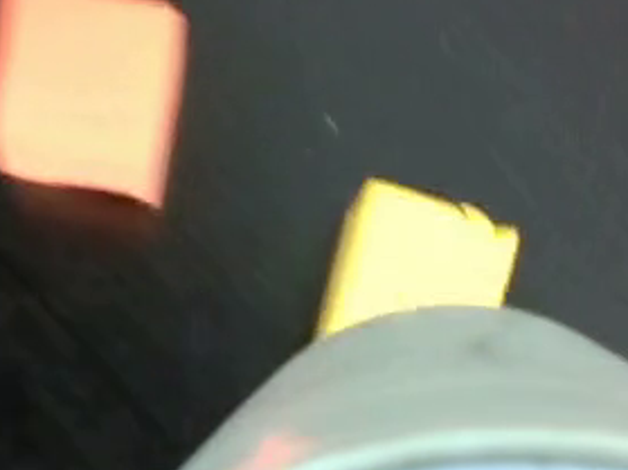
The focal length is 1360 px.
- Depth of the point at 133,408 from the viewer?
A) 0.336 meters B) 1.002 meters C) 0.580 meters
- A
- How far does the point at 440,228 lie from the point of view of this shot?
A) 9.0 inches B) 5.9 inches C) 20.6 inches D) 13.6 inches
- D
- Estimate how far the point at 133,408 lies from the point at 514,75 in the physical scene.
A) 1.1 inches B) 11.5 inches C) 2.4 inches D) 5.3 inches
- D
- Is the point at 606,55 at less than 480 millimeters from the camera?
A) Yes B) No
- A
